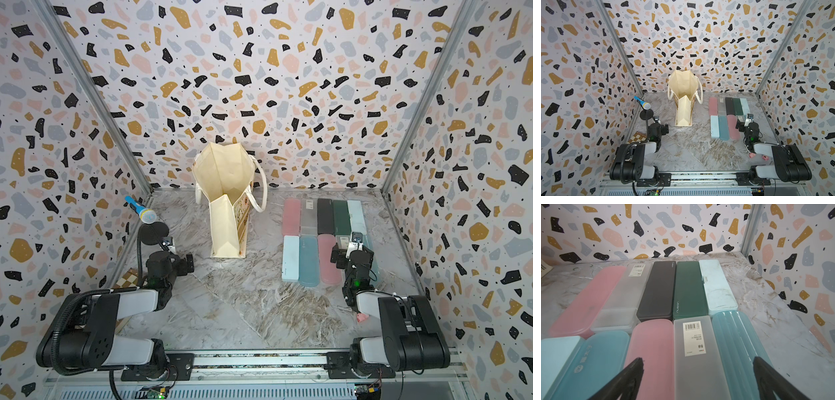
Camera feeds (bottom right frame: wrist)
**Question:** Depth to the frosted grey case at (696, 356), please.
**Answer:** 17.4 centimetres.

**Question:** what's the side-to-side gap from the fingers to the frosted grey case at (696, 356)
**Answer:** 0.4 centimetres left.

